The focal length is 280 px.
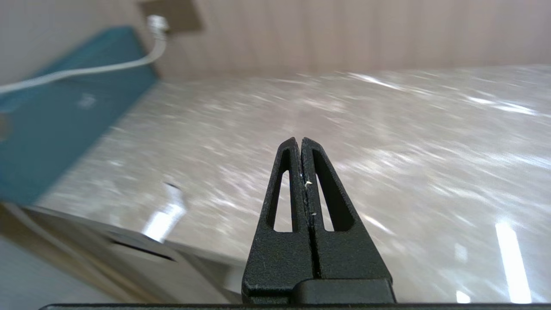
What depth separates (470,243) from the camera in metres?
0.345

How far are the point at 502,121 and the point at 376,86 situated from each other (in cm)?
24.7

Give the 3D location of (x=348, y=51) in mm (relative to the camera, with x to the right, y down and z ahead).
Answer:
(173, -249, 665)

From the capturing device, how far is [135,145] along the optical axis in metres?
0.679

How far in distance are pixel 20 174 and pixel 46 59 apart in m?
0.335

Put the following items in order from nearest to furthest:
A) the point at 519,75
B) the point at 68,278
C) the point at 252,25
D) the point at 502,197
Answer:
1. the point at 502,197
2. the point at 519,75
3. the point at 252,25
4. the point at 68,278

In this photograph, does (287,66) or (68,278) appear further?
(68,278)

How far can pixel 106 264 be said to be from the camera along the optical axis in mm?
925

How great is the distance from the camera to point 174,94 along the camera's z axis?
2.736ft

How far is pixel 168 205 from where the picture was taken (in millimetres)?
511

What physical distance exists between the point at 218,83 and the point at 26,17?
480 millimetres

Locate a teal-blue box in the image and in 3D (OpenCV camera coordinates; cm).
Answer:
(64, 112), at (-49.8, -10.3, 65.2)

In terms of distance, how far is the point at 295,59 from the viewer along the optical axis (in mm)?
729

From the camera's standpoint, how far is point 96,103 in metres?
0.726

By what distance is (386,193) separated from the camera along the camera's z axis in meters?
0.426

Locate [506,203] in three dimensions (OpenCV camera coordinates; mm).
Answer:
(311, 65, 371)

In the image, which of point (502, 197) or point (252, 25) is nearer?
point (502, 197)

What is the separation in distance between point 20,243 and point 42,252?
0.228ft
